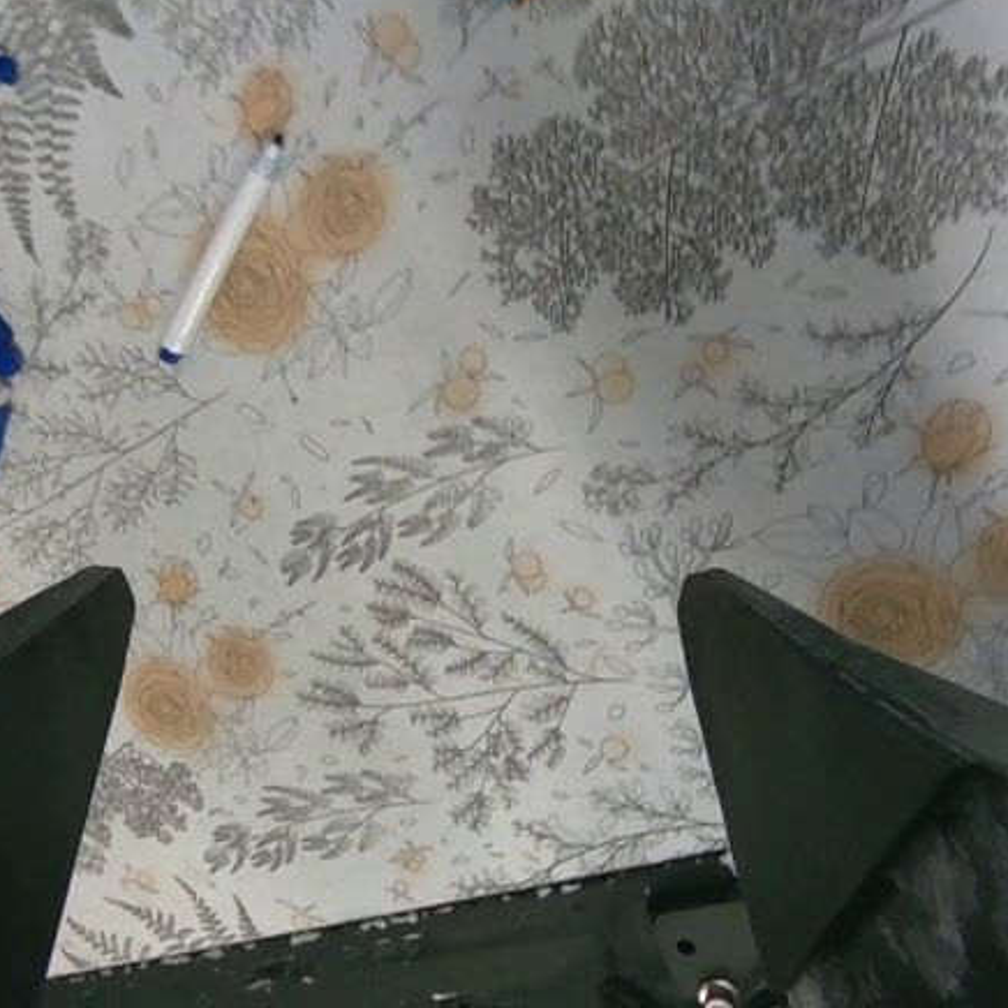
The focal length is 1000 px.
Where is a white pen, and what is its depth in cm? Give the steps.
Position in the image: (253, 188)
Opposite edges: (164, 362), (280, 136)
Size in pixels = √((280 − 164)² + (362 − 136)²) = 254 px
Actual size ≈ 8.3 cm
Depth = focal length × actual size / size in pixels = 1000 × 8.3 / 254 = 32.7 cm
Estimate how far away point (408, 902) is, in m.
0.381
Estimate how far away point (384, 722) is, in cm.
35.9
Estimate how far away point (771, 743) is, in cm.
11.2
